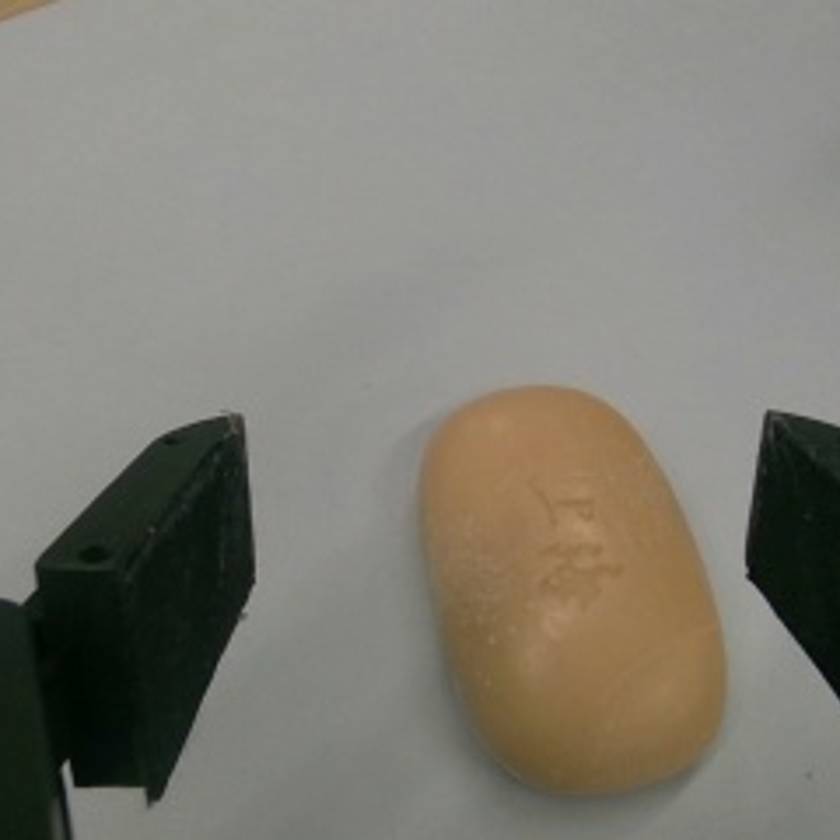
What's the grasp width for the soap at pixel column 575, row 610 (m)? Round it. Roughly 0.06 m
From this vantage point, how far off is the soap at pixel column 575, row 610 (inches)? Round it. Roughly 6 in
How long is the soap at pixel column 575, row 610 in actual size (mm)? Roughly 87 mm
